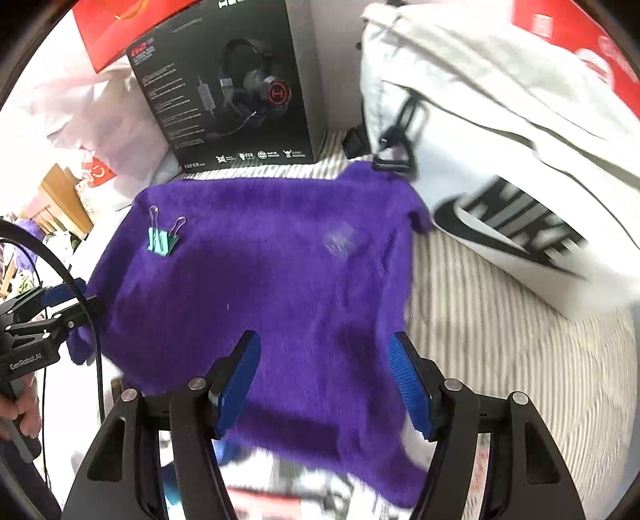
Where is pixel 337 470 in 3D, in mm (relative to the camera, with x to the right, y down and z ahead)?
(8, 133, 125)

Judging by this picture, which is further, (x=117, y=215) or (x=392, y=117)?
(x=117, y=215)

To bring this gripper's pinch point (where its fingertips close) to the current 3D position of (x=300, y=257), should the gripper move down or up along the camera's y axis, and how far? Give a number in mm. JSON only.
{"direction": "up", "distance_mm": 48}

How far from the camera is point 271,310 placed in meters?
0.19

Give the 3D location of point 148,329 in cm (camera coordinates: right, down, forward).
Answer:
(-17.2, 5.6, 19.0)

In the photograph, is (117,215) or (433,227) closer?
(433,227)

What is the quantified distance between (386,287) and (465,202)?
0.09 meters

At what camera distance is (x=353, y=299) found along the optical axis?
0.597 ft

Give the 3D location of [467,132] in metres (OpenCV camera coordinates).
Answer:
(0.092, -0.090, 0.120)

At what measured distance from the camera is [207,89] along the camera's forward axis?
0.19 metres

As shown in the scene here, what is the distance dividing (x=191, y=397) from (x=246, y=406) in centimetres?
10.4

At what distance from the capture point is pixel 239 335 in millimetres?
178

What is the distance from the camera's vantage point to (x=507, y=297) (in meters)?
0.17

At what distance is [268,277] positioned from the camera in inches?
7.92

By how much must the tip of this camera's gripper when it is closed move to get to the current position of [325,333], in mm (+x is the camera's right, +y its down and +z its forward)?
(-1, 8, 43)

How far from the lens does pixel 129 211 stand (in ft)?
0.79

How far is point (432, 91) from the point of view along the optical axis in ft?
0.39

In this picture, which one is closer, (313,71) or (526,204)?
(526,204)

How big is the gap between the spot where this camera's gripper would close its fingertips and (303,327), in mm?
51

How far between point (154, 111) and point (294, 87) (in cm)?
19.6

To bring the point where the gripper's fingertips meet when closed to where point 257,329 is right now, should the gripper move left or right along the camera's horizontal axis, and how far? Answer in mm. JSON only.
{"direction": "left", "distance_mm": 53}

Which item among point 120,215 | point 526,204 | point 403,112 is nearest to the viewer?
point 526,204

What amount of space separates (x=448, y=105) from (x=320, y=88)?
0.670 ft

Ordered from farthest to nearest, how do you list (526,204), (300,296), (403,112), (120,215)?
1. (120,215)
2. (300,296)
3. (403,112)
4. (526,204)

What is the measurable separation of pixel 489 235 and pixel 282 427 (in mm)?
202

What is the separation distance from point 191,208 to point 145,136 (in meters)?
0.15

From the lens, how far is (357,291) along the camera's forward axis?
0.18 m
